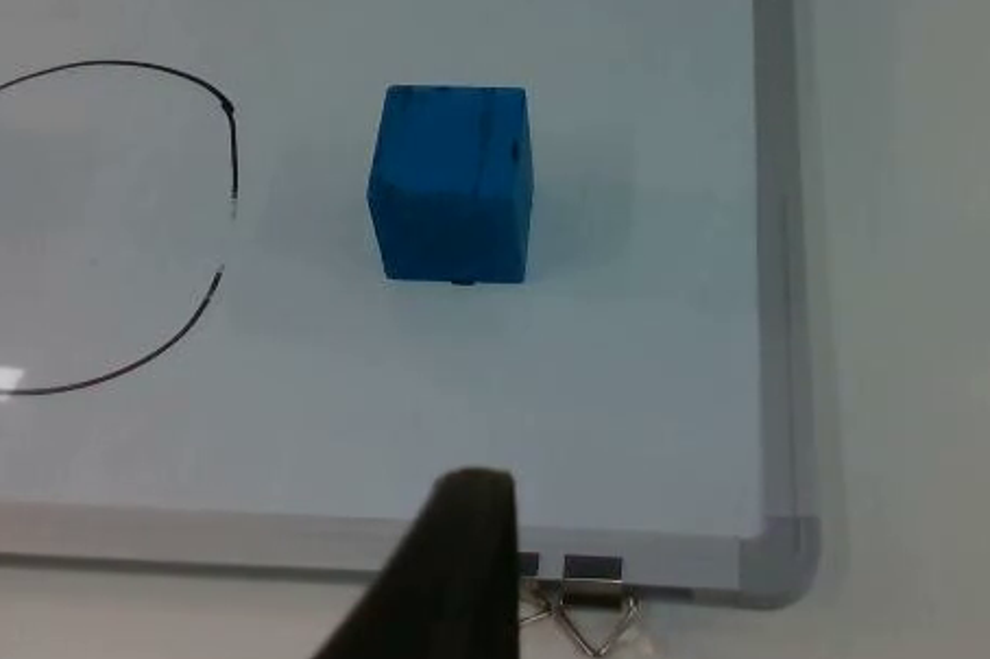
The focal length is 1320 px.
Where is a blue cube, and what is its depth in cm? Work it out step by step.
Position in the image: (450, 195)
Edges: (448, 280), (452, 88)
Span in the image = √((452 - 448)² + (280 - 88)²) = 192 px
Real span ≈ 6.7 cm
Depth = focal length × real span / span in the image = 1320 × 6.7 / 192 = 46.1 cm
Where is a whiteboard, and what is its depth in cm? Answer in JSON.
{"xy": [153, 352], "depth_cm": 45.8}
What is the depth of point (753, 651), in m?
0.39
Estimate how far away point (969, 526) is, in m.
0.41
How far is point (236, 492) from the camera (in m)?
0.42
